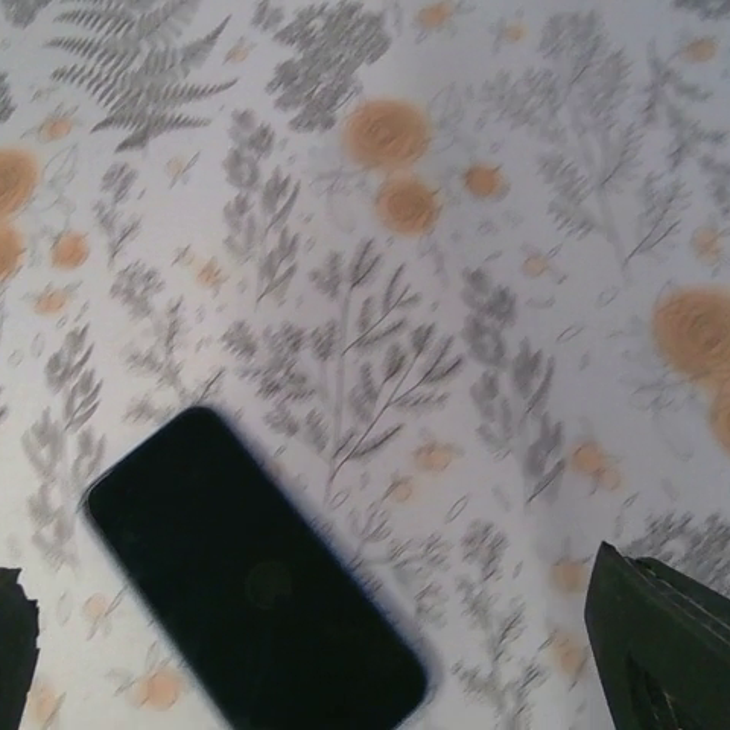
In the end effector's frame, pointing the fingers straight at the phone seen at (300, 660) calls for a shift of 0.3 inches left and 5.2 inches down.
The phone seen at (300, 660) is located 6.6 inches from the end effector's fingertips.
